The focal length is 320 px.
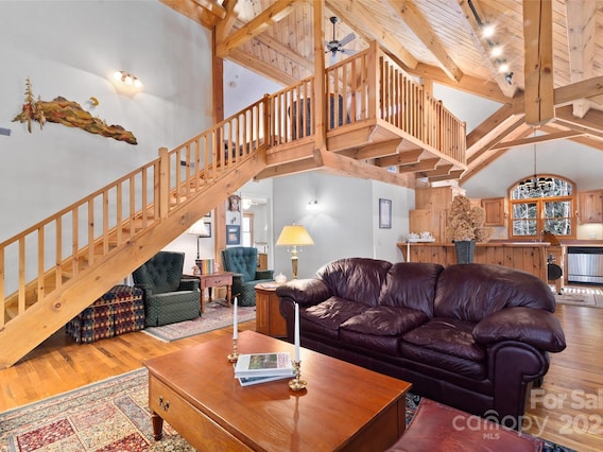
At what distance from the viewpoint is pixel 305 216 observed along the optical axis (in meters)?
6.82

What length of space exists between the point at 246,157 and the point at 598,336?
188 inches

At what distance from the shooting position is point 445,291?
283 centimetres

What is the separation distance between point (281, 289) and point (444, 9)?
388 cm

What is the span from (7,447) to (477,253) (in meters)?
6.92

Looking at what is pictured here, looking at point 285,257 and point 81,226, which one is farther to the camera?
point 285,257

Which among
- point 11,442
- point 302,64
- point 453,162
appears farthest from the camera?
point 302,64

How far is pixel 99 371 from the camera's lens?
9.19 feet

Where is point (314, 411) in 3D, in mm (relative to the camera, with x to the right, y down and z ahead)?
(55, 773, 1349)

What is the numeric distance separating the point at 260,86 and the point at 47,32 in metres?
3.85

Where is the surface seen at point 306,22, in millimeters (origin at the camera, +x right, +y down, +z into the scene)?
(93, -4038, 6418)

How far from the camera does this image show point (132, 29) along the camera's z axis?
15.8 feet

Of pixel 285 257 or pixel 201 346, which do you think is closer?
pixel 201 346

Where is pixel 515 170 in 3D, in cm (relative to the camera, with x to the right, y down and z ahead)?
(570, -149, 863)

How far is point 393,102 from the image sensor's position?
4.02 meters

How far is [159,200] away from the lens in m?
3.76

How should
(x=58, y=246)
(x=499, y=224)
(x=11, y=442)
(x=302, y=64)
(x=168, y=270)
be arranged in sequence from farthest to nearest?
(x=499, y=224), (x=302, y=64), (x=168, y=270), (x=58, y=246), (x=11, y=442)

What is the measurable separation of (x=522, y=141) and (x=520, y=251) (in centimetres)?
365

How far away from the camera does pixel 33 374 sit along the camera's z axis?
277 cm

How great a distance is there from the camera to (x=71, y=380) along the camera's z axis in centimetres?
265

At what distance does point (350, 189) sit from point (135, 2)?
15.0 feet

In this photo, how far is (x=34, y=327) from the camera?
9.72ft

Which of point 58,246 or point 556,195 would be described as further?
point 556,195
